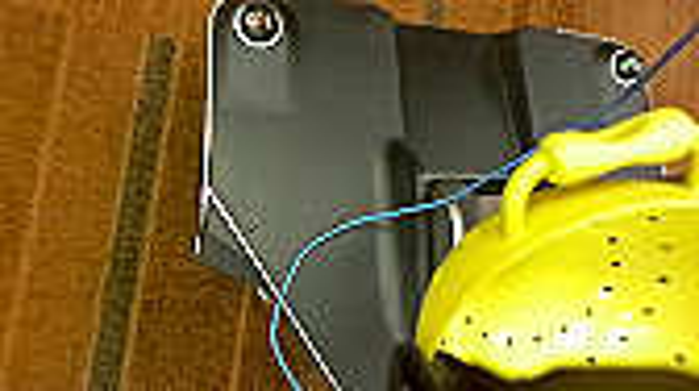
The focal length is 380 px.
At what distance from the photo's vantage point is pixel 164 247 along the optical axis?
0.662 m

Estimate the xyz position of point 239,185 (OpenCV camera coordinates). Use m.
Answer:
(-0.119, -0.011, 0.407)

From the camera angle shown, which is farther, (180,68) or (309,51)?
(180,68)

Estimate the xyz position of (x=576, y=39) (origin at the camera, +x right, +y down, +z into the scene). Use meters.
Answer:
(0.343, -0.237, 0.570)

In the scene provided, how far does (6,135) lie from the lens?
0.618m

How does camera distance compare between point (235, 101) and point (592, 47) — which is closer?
point (235, 101)

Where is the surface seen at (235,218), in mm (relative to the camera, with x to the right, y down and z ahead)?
(-121, 24, 398)

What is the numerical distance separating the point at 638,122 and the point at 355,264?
1.032ft

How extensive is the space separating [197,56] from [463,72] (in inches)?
18.59

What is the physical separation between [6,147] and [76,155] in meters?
0.103

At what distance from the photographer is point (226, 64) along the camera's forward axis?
431 mm

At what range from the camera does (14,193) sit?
617mm

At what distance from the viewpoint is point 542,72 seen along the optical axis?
545mm

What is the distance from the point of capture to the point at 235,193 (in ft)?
1.325

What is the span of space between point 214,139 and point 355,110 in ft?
0.546

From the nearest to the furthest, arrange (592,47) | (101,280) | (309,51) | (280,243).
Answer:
(280,243) < (309,51) < (592,47) < (101,280)

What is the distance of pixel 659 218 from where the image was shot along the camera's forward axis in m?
0.126

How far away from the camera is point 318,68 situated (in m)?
0.456

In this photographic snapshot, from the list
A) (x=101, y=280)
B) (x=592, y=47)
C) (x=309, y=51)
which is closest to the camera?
(x=309, y=51)

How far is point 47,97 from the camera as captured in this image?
0.635 meters

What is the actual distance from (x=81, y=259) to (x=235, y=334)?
11.31 inches

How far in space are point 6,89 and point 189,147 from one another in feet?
0.976
